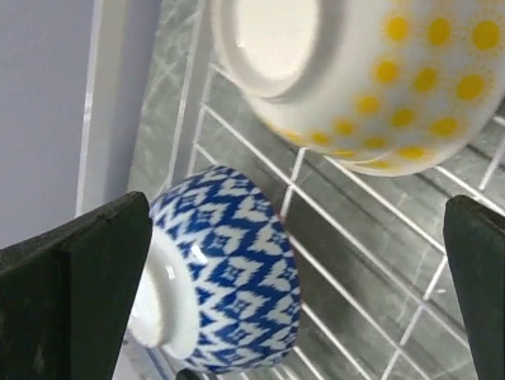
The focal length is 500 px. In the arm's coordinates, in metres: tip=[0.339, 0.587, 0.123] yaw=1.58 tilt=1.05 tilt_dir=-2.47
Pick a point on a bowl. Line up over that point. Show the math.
Bowl: at (369, 0)
Spot straight below the gripper: (479, 162)
Offset right in the image ≈ 0.015 m (as if seen from straight overhead; perspective puts the point's pixel left of the landing spot)
Offset up in the image ≈ 0.058 m
Image right, in the arm's axes = (cos(yaw), sin(yaw)) = (cos(1.58), sin(1.58)) = (-0.009, 1.000)
Image up, in the arm's axes = (-sin(yaw), cos(yaw)) = (-1.000, -0.009)
Move = offset right × image right + offset up × image up = 0.015 × (-0.009, 1.000) + 0.058 × (-1.000, -0.009) = (-0.058, 0.014) m
New position = tip + move = (0.339, 0.587) + (-0.058, 0.014) = (0.281, 0.601) m
Distance to move = √((-0.058)² + 0.014²) = 0.060 m
Lined up already (within 0.02 m)? 0.060 ≥ 0.02, so no
